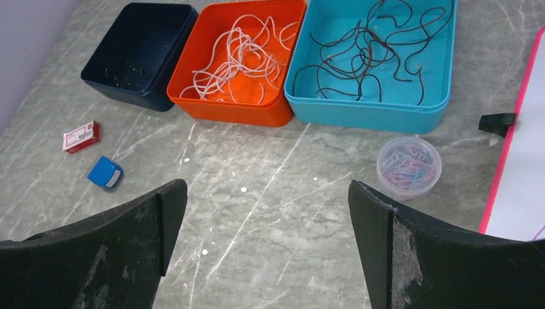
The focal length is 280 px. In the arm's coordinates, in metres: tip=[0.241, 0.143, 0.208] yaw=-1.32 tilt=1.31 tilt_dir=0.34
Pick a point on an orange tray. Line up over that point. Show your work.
Orange tray: pixel (269, 114)
Going straight down, the gripper lands at: (326, 237)
Error right in the image ≈ -0.058 m
Error up in the image ≈ 0.153 m
Image right, in the arm's axes = (cos(yaw), sin(yaw)) = (cos(-1.32), sin(-1.32)) = (0.248, -0.969)
Image up, in the arm's axes = (-sin(yaw), cos(yaw)) = (0.969, 0.248)
Move = error right × image right + error up × image up = -0.058 × (0.248, -0.969) + 0.153 × (0.969, 0.248) = (0.134, 0.094) m
Goal = tip + move = (0.241, 0.143) + (0.134, 0.094) = (0.375, 0.237) m
Length of the move = √(0.134² + 0.094²) = 0.164 m
Already lined up (within 0.02 m)? 0.164 ≥ 0.02, so no
